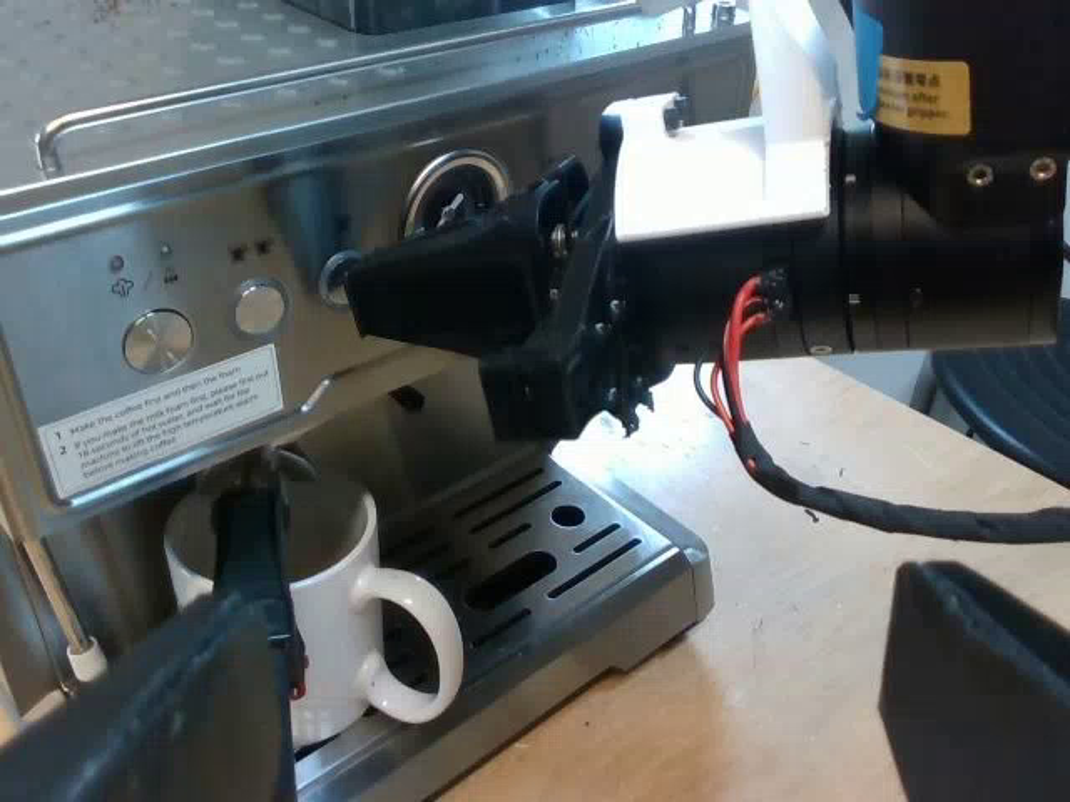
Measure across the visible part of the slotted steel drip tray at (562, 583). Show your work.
True size ≈ 12.6 cm
Edges: (406, 520), (534, 720)
Size in pixels = √((534 - 406)² + (720 - 520)²) = 237 px
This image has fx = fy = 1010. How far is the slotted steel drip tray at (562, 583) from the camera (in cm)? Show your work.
Distance = focal length × true size / size in pixels = 1010 × 12.6 / 237 = 53.7 cm
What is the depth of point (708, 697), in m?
0.529
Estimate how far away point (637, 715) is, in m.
0.516
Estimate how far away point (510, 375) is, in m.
0.214
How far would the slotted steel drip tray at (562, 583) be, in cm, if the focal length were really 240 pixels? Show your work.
Distance = focal length × true size / size in pixels = 240 × 12.6 / 237 = 12.8 cm
